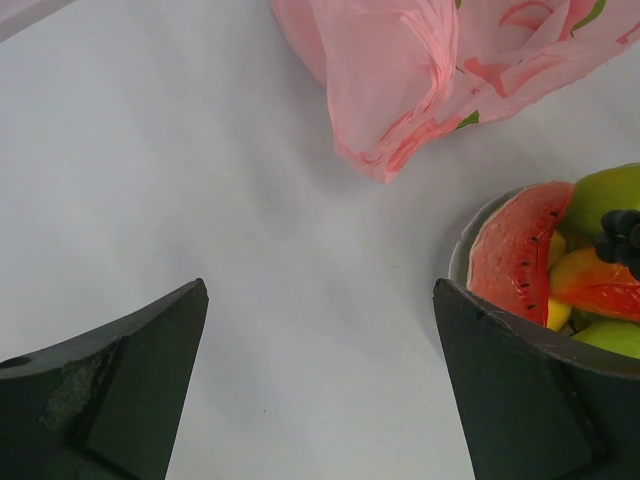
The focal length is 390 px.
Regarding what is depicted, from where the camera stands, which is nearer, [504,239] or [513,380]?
[513,380]

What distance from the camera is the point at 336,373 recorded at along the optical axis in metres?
0.37

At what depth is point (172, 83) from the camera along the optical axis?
41.8 centimetres

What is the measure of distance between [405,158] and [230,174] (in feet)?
0.66

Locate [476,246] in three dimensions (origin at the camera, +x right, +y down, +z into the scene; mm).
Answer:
(133, 7, 331)

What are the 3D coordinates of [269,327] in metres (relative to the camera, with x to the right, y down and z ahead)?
(-0.053, 0.088, 0.378)

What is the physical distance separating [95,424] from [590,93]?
0.53m

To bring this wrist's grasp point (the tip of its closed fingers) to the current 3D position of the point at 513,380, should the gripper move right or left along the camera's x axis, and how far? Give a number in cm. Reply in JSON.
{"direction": "right", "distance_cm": 4.6}

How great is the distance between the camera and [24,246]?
0.38m

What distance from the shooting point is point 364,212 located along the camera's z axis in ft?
1.31

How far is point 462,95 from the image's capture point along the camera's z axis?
0.30 meters

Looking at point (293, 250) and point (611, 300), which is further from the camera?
point (293, 250)

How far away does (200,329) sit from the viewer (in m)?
0.14

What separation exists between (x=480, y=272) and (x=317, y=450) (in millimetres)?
224

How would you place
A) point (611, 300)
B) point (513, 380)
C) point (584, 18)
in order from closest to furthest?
point (513, 380) < point (611, 300) < point (584, 18)

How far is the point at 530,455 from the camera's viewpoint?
0.08 m

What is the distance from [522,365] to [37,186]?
0.47 meters

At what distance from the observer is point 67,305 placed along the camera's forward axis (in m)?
0.38

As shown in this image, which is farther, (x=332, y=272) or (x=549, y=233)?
(x=332, y=272)

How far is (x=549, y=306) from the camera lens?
12.23 inches

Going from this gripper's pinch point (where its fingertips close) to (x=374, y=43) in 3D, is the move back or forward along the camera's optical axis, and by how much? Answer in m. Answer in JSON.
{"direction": "forward", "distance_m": 0.064}

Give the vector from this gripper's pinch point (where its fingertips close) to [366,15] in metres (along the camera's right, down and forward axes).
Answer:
(0.026, -0.141, 0.062)

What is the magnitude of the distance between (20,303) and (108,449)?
38.8cm

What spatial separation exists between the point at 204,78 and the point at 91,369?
1.341ft

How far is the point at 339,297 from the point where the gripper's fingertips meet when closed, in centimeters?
23.9

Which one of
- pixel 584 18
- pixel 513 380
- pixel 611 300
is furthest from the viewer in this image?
pixel 584 18

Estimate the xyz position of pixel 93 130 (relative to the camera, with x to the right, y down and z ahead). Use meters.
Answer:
(-0.246, -0.115, 0.407)
